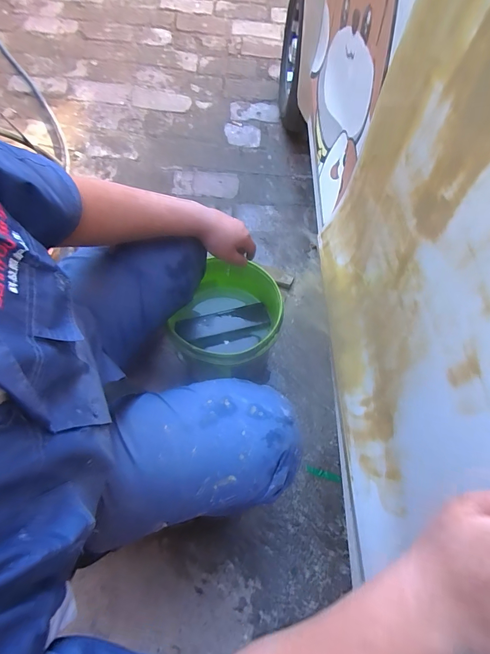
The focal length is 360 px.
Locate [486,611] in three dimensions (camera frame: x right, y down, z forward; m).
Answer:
(0.146, 0.171, 0.218)

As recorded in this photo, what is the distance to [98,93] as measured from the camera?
1366 mm

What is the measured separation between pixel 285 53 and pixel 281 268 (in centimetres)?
79.4

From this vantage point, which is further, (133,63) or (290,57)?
(133,63)

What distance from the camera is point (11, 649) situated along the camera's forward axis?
0.212 meters

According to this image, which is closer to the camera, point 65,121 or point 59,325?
point 59,325

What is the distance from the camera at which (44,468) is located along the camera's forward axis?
28.2cm

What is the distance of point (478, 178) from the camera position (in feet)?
0.919

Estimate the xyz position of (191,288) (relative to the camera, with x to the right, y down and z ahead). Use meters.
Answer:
(-0.101, -0.072, 0.686)

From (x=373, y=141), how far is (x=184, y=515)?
0.568 m

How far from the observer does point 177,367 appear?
1.020m

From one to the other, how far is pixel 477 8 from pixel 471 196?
148 mm

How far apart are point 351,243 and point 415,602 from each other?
1.563ft

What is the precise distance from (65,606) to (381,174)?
0.553 metres

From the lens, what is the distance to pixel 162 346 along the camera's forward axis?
3.374ft

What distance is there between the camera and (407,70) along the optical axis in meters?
0.386

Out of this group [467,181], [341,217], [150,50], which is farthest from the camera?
[150,50]

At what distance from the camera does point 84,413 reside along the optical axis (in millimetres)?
375

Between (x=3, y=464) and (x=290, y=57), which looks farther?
(x=290, y=57)

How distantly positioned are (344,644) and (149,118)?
5.049 feet

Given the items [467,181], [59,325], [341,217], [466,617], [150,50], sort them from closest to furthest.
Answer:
[466,617] → [467,181] → [59,325] → [341,217] → [150,50]

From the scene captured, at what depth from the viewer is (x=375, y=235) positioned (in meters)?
0.503

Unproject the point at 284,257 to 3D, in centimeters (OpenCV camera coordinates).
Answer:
(12.8, -22.7, 117.9)
